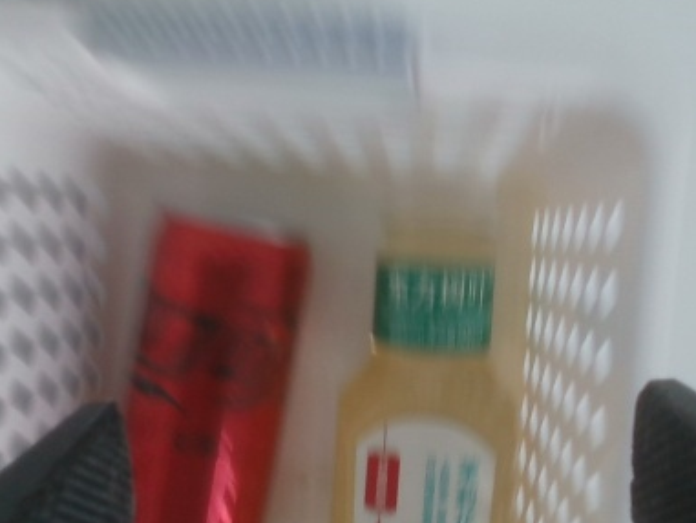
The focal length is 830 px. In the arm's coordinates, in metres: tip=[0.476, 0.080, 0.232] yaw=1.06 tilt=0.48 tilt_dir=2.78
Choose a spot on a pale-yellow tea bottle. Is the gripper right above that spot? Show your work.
Pale-yellow tea bottle: pixel (428, 436)
Where the gripper would land: (425, 366)
Offset right in the image: about 0.002 m
Offset up in the image: about -0.017 m
Image right, in the arm's axes = (cos(yaw), sin(yaw)) = (cos(1.06), sin(1.06)) = (0.489, 0.872)
Image up, in the arm's axes = (-sin(yaw), cos(yaw)) = (-0.872, 0.489)
Move = offset right * image right + offset up * image up = 0.002 * (0.489, 0.872) + (-0.017) * (-0.872, 0.489) = (0.016, -0.007) m
New position = tip + move = (0.476, 0.080) + (0.016, -0.007) = (0.492, 0.073) m
Length of the move = sqrt(0.016^2 + (-0.007)^2) = 0.017 m
Lined up (within 0.02 m)? 0.017 < 0.02, so yes
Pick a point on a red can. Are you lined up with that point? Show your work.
Red can: pixel (207, 392)
Where the gripper would land: (425, 366)
Offset right in the image: about -0.068 m
Offset up in the image: about -0.001 m
Image right, in the arm's axes = (cos(yaw), sin(yaw)) = (cos(1.06), sin(1.06)) = (0.489, 0.872)
Image up, in the arm's axes = (-sin(yaw), cos(yaw)) = (-0.872, 0.489)
Move = offset right * image right + offset up * image up = -0.068 * (0.489, 0.872) + (-0.001) * (-0.872, 0.489) = (-0.032, -0.060) m
New position = tip + move = (0.476, 0.080) + (-0.032, -0.060) = (0.444, 0.020) m
Length of the move = sqrt((-0.032)^2 + (-0.060)^2) = 0.068 m
Lined up (within 0.02 m)? 0.068 >= 0.02, so no
